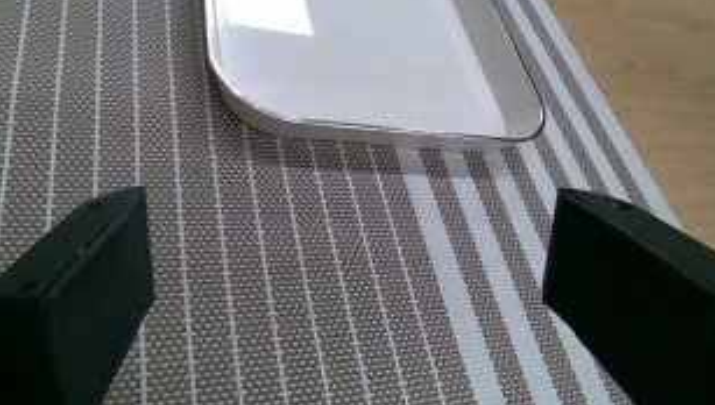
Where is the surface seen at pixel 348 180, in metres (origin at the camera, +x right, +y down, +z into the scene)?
(-0.004, -0.009, 0.193)

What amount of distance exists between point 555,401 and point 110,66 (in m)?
0.196

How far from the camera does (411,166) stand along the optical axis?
8.26 inches

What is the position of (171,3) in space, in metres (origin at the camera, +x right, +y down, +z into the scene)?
(-0.077, -0.083, 0.201)

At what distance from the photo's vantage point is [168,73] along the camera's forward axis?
18.3cm

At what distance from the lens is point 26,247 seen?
134 millimetres

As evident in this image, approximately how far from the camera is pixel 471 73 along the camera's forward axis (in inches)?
10.20

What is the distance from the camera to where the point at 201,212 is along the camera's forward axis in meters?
0.161

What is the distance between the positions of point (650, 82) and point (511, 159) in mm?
157

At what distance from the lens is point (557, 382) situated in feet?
0.610

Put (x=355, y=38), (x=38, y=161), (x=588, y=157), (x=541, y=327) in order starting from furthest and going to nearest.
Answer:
(x=588, y=157)
(x=355, y=38)
(x=541, y=327)
(x=38, y=161)

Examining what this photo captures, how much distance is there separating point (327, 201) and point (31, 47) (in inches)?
4.63

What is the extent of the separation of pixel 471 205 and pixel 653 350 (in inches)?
5.36

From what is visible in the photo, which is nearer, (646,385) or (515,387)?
(646,385)

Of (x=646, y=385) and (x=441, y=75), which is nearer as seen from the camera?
(x=646, y=385)

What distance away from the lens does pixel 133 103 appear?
0.559 feet

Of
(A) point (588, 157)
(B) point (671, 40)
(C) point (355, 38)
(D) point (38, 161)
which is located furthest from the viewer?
(B) point (671, 40)

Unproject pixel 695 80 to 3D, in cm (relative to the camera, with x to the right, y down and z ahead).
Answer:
(22.4, -8.2, 35.7)

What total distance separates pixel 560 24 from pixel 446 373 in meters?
0.248

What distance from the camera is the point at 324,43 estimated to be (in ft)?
0.742

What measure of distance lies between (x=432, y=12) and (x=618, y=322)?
8.84 inches

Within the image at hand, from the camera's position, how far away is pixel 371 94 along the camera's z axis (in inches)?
8.72

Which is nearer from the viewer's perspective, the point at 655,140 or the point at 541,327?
the point at 541,327
